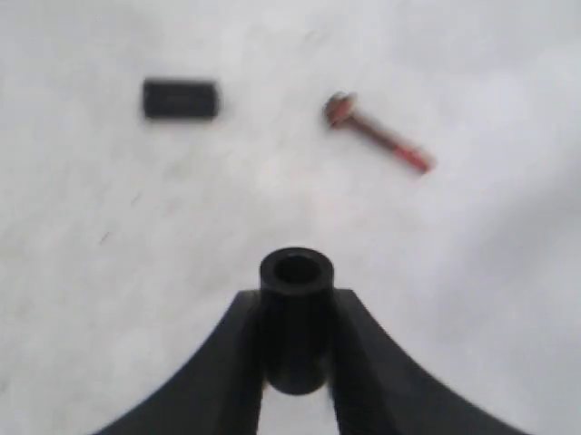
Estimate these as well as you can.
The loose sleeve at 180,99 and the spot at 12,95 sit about 8.7 cm from each other.
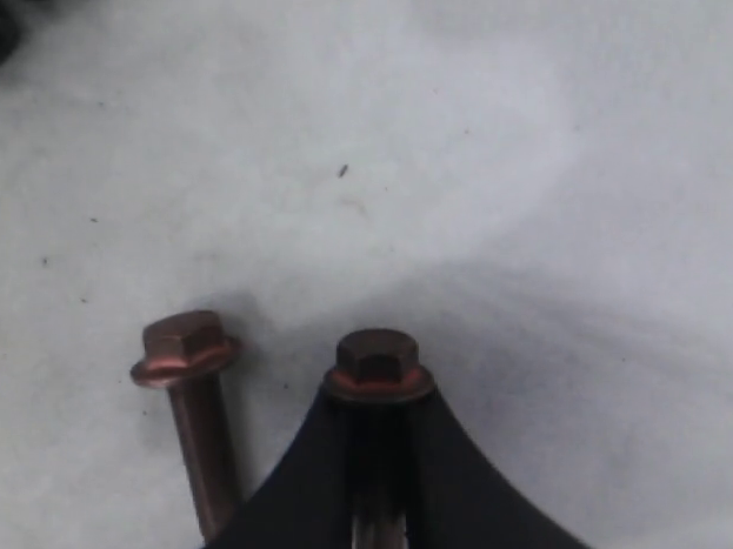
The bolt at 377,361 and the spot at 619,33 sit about 7.3 cm from each other.
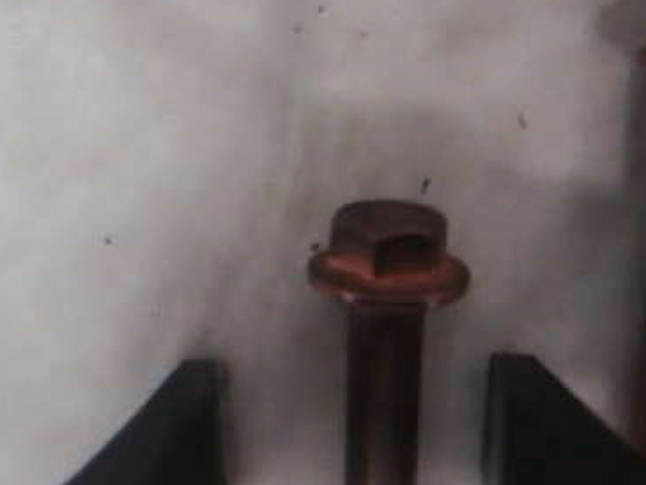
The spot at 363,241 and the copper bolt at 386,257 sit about 0.3 cm from each other.
